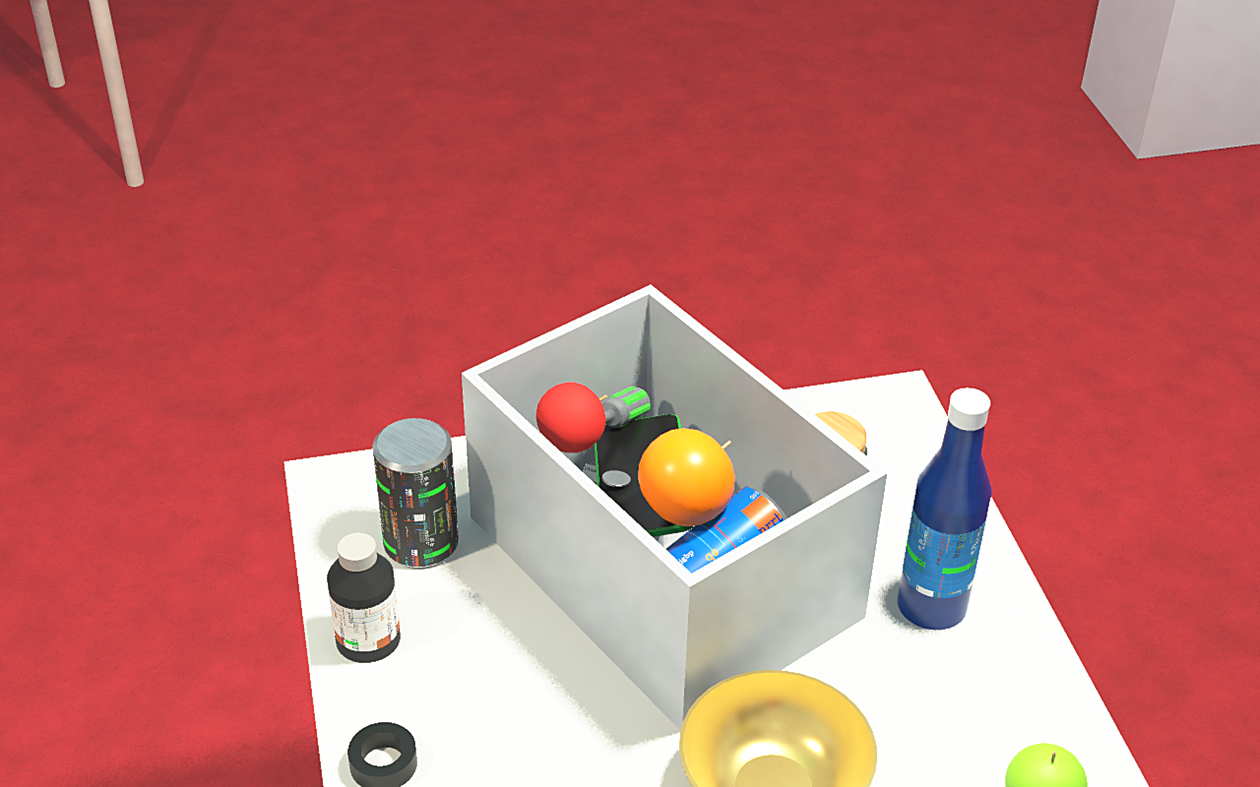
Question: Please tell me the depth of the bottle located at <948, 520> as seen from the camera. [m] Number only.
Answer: 1.41

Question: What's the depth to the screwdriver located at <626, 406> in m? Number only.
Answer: 1.55

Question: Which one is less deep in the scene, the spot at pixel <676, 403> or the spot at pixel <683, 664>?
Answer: spot at pixel <683, 664>

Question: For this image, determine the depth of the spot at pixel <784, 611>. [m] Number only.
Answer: 1.40

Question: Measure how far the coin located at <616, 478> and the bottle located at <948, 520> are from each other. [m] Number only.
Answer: 0.28

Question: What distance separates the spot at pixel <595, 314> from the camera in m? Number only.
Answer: 1.53

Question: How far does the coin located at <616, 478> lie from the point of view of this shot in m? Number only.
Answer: 1.49

